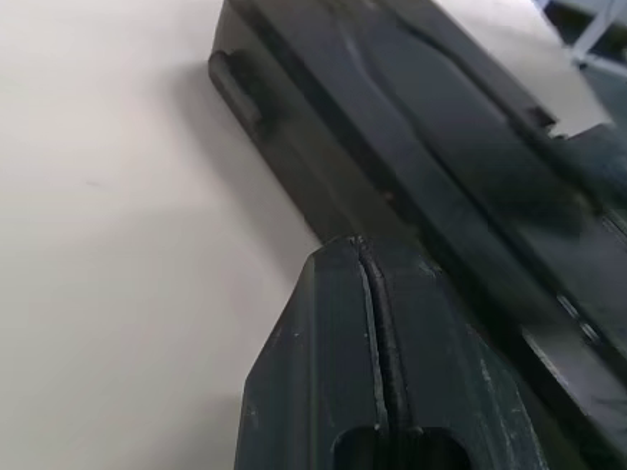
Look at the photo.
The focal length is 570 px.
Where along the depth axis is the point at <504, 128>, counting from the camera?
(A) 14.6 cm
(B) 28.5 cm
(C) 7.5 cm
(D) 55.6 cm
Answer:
A
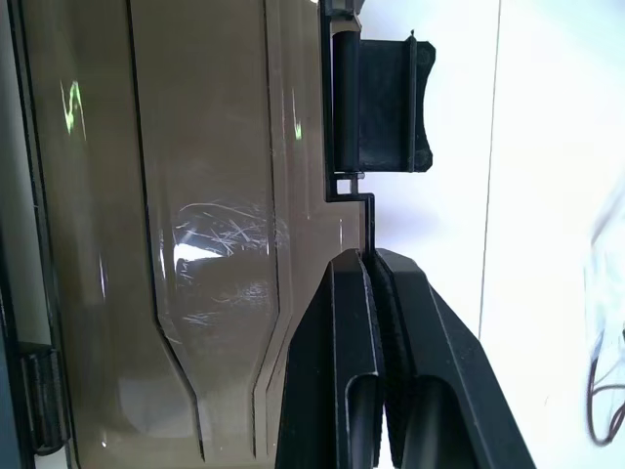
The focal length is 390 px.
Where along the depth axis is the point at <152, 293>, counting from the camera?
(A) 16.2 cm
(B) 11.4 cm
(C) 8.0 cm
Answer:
B
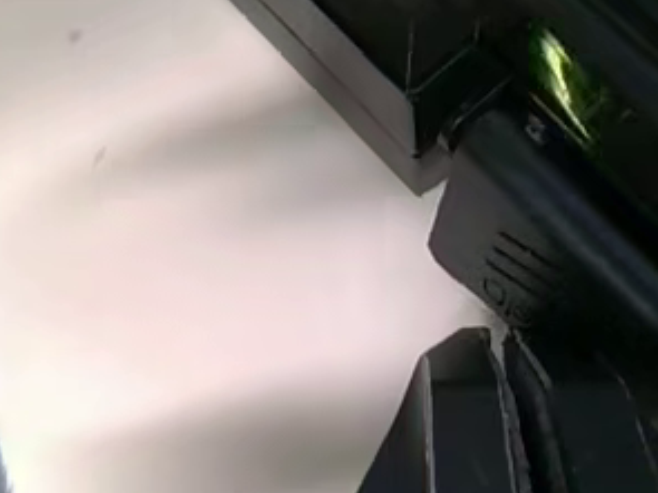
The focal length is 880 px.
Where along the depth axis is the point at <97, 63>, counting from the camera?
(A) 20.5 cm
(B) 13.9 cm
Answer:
B
